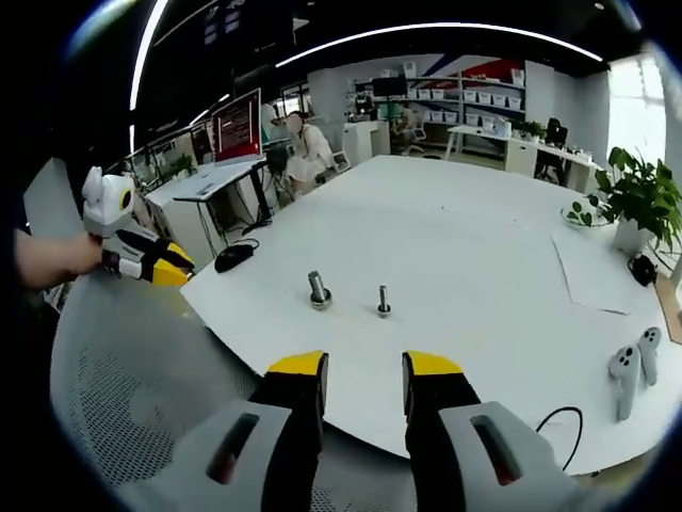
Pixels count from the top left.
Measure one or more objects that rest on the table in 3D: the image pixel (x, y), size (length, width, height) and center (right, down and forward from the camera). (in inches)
- metal bolt: [320, 297], [1.3, 0.8, 2.6], [-1.5, 2.4, 14.0] in

